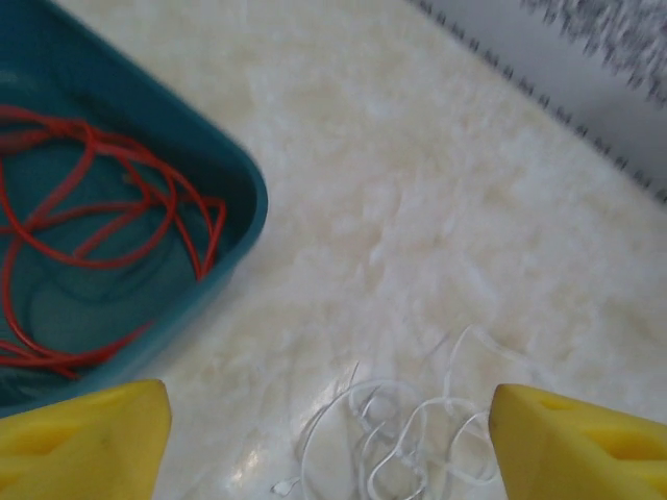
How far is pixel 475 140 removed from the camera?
38.1 centimetres

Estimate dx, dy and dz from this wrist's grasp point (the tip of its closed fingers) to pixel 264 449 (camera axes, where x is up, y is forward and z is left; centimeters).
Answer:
(-6.4, 11.0, 3.2)

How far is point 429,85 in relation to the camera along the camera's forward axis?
1.333ft

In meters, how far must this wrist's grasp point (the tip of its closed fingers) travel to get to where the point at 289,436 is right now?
0.132

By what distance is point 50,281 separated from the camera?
8.35 inches

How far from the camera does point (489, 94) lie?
428 millimetres

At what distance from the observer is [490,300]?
0.290 meters

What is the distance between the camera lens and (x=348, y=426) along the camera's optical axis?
220 millimetres

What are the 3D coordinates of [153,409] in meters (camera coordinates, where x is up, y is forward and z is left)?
(-0.034, 0.087, 0.037)

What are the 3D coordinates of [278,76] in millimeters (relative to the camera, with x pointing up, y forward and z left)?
(152, 351, 41)

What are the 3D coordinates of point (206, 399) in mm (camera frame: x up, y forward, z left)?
(-75, 208, 61)

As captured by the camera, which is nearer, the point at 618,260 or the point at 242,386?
the point at 242,386

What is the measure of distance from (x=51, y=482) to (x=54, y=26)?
10.52 inches

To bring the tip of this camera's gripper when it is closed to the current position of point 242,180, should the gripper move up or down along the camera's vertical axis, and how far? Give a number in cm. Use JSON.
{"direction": "up", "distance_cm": 7.2}

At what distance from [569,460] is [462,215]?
0.277 meters

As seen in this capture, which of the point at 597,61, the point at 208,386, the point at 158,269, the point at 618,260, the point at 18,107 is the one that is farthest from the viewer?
the point at 597,61

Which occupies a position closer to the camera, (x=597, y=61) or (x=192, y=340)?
(x=192, y=340)

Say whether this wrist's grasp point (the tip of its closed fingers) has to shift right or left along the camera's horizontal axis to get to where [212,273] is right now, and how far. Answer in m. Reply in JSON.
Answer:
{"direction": "left", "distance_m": 0.049}

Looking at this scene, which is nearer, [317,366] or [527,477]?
[527,477]

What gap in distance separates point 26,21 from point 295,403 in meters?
0.272

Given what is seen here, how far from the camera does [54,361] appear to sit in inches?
7.24

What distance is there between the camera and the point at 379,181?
320 mm

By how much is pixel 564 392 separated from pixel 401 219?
159mm

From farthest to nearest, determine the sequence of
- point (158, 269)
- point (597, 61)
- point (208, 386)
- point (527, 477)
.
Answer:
point (597, 61) > point (158, 269) > point (208, 386) > point (527, 477)

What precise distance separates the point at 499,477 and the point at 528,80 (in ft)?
1.575

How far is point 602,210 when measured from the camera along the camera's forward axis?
378mm

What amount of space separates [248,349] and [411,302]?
111 millimetres
